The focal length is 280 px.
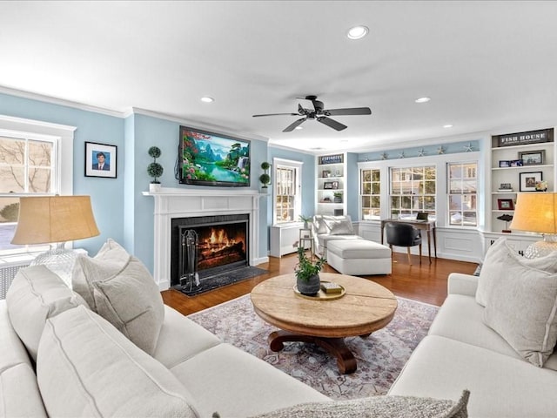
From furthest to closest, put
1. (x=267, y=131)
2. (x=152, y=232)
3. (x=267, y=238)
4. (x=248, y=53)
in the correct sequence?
(x=267, y=238), (x=267, y=131), (x=152, y=232), (x=248, y=53)

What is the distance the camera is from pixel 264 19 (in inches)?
72.1

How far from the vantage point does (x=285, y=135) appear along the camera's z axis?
16.8 ft

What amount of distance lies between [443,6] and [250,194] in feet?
12.2

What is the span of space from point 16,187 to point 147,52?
2.28m

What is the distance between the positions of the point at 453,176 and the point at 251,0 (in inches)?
215

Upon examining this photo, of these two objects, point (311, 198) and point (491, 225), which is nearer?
point (491, 225)

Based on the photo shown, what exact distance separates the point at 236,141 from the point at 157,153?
1.45m

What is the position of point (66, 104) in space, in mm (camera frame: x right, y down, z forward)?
(-2487, -1221, 3344)

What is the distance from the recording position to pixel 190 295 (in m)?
3.64

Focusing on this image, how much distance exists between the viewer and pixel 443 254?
5711mm

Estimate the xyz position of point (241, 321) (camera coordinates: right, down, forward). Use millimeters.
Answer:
(-371, 1130, 2857)

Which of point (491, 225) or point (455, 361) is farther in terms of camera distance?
point (491, 225)

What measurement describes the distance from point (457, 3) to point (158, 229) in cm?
376

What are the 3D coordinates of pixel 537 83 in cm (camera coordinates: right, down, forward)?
(261, -127, 287)

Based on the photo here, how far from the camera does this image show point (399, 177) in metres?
6.33

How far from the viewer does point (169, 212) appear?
13.0 feet

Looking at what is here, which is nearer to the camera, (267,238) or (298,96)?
(298,96)

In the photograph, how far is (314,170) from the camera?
7.19 m

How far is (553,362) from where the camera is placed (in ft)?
4.42

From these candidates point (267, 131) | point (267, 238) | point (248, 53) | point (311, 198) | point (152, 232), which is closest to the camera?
point (248, 53)

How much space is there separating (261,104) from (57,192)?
2.60 metres

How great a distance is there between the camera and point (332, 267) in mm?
5020
